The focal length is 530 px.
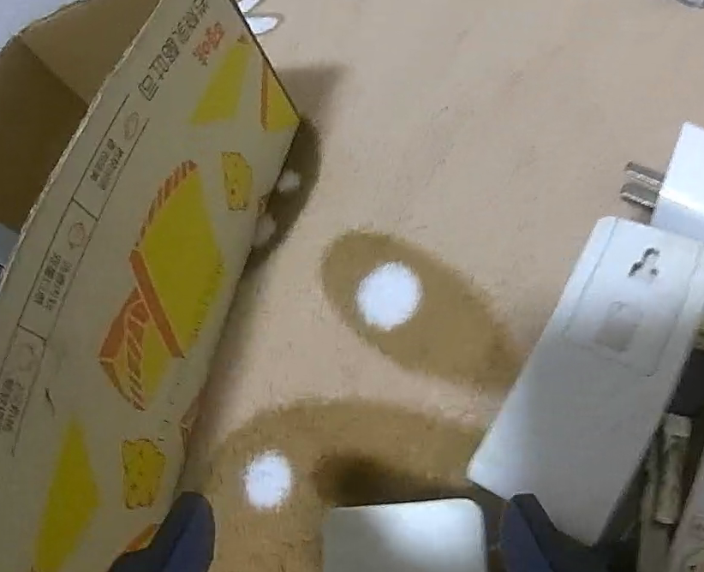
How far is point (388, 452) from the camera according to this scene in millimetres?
179

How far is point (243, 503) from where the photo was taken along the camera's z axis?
0.615 ft

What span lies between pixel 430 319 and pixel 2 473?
0.156m

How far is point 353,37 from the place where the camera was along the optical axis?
0.307m

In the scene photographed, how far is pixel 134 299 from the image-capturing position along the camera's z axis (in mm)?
173

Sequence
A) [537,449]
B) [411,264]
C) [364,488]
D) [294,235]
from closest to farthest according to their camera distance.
[537,449] → [364,488] → [411,264] → [294,235]

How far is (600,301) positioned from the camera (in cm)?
16.2

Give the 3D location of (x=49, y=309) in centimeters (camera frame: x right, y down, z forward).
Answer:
(-8.9, 0.4, 13.7)

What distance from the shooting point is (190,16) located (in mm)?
180

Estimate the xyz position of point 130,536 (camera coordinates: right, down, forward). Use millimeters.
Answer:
(-85, 92, 171)

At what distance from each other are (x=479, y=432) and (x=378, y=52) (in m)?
0.224

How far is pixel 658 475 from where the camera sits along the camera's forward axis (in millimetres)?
143

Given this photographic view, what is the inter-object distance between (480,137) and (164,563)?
21.5 cm

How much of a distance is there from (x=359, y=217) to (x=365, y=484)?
11.4cm

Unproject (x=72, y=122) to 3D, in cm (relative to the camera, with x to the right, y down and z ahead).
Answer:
(-17.1, -10.7, 28.5)

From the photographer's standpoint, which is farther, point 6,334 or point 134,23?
point 134,23

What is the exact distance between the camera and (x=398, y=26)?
30.0 cm

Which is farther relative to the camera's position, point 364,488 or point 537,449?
point 364,488

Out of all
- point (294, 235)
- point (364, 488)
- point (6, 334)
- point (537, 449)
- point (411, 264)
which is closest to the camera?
point (6, 334)

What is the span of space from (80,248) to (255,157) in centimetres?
10.9

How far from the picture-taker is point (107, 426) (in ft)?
0.533

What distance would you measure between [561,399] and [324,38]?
0.266m

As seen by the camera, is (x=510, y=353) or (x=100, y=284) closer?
(x=100, y=284)
